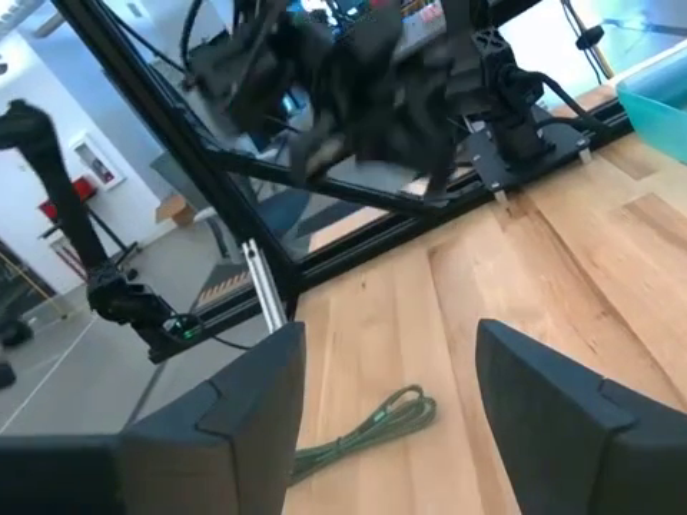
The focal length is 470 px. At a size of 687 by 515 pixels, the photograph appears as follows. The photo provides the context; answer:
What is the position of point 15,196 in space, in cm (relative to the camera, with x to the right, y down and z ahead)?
(-358.6, -66.4, 508.4)

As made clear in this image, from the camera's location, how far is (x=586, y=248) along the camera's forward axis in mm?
429

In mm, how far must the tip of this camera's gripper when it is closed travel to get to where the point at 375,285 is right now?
475

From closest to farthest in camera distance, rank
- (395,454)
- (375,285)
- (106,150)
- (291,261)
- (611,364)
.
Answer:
(611,364) → (395,454) → (375,285) → (291,261) → (106,150)

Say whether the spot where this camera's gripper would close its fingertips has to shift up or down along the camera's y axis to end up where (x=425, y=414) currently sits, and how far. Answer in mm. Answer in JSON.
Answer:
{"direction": "down", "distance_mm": 107}

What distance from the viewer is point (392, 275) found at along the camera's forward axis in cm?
58.0

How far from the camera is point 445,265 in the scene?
534mm

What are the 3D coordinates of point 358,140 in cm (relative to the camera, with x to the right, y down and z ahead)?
(1.2, -9.5, 37.9)

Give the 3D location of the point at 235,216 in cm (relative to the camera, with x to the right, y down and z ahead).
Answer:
(-14.2, -5.4, 61.5)

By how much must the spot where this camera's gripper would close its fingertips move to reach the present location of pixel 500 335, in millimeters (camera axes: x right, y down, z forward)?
(20, -3, -15)

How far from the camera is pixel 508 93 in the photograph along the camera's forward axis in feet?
1.73

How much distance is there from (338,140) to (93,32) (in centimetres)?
34.3

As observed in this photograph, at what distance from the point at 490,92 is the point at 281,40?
254mm

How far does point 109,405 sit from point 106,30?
2.77 meters

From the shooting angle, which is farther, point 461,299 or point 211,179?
point 211,179

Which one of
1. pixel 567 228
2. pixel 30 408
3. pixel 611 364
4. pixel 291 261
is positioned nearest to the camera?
pixel 611 364

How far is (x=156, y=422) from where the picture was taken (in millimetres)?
61

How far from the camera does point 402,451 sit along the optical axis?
14.22 inches

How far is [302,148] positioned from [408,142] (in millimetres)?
87

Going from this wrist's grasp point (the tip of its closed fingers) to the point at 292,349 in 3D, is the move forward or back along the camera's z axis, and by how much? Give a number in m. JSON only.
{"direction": "back", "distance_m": 0.021}

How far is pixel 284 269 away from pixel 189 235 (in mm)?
4587

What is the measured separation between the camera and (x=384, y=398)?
41.7 cm

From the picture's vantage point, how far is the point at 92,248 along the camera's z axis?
0.66 metres

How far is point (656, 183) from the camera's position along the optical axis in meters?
0.45

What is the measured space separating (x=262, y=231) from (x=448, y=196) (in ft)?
0.83

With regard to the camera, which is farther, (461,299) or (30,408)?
(30,408)

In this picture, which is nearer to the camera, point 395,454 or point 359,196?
point 395,454
